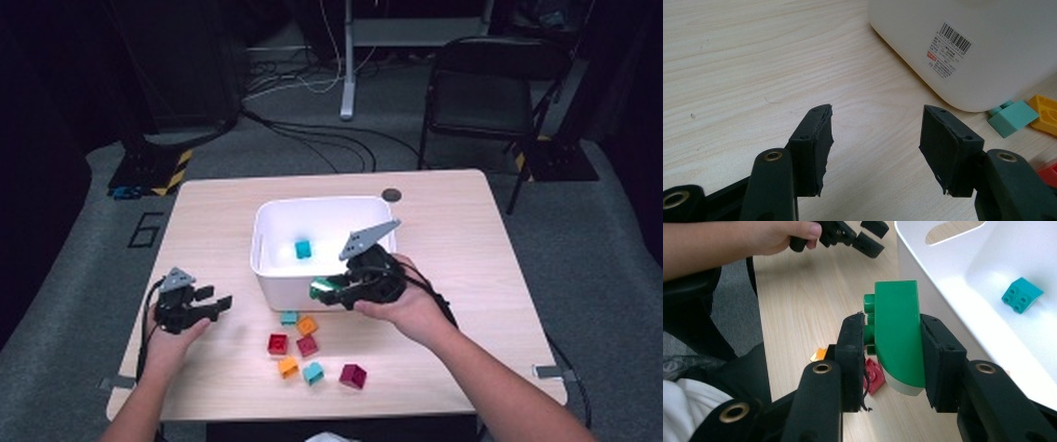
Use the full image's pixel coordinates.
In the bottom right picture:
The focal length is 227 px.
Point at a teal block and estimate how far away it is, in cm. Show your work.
Pixel: (1020, 294)
Opposite edges: (1010, 284), (1030, 304)
Size in the image = sqrt((1030 - 1010)^2 + (304 - 284)^2) = 28 px
Real size ≈ 3.3 cm
Distance = focal length * real size / size in the image = 227 * 3.3 / 28 = 26.8 cm
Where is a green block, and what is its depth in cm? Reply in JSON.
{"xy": [897, 338], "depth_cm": 9.7}
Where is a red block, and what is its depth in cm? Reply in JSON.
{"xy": [876, 374], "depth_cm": 26.6}
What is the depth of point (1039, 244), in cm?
25.9
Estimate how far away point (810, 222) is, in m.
0.28
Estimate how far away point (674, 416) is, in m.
0.27
